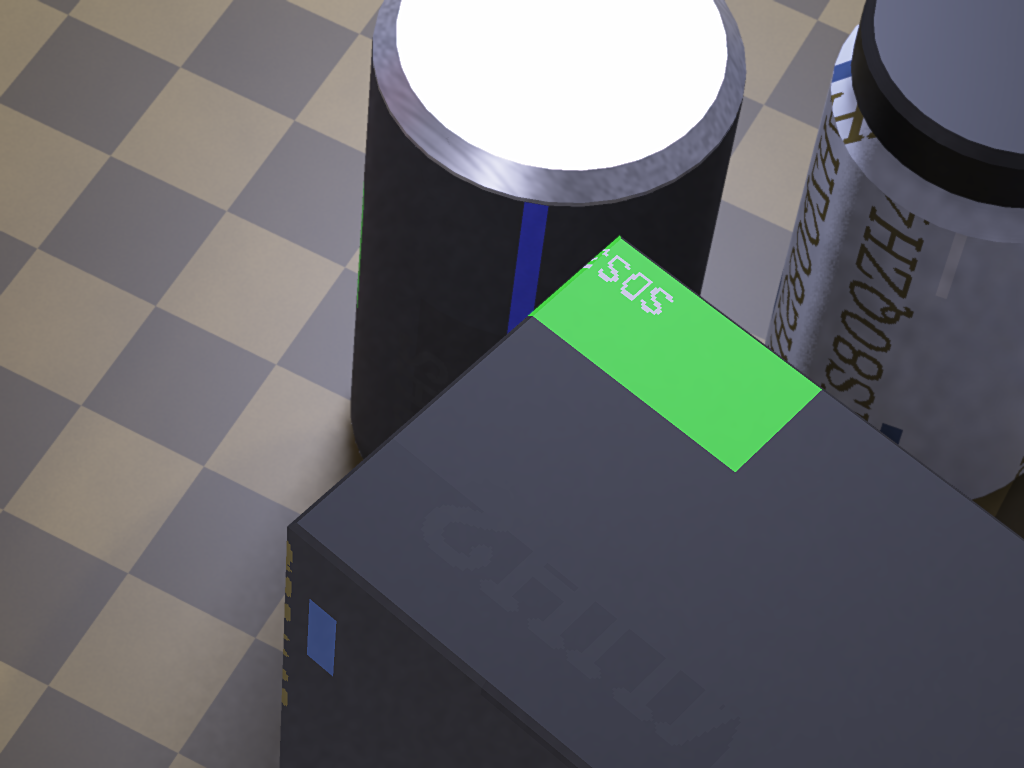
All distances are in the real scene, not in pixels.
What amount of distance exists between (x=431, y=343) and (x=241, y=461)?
7.6 centimetres

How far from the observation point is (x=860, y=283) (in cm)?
58.4

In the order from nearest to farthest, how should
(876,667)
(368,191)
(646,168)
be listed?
(876,667)
(646,168)
(368,191)

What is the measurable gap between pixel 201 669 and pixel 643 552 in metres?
0.248

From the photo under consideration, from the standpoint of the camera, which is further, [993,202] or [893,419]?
[893,419]

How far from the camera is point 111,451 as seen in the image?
0.631 metres

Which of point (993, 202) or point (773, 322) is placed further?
point (773, 322)

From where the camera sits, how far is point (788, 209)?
679 millimetres

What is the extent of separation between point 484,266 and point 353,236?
0.125m

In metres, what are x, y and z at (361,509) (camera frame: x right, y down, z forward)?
(-0.018, 0.015, 0.372)

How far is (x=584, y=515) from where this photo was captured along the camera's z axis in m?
0.374

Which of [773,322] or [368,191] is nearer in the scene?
[368,191]

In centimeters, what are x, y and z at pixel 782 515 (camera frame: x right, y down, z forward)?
(3.3, 1.6, 37.6)

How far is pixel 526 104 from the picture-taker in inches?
20.97

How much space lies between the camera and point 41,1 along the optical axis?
2.285ft

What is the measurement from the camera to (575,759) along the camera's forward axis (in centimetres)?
35.6

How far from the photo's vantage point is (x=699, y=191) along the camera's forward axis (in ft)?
1.781

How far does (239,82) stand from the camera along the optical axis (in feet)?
2.256

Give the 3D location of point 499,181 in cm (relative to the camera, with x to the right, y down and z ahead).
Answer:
(-0.2, -3.4, 52.7)

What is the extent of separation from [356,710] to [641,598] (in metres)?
0.045

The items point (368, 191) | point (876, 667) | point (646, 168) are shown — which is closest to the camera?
point (876, 667)

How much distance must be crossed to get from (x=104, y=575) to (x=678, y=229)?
145 millimetres

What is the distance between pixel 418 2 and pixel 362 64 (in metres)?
0.150
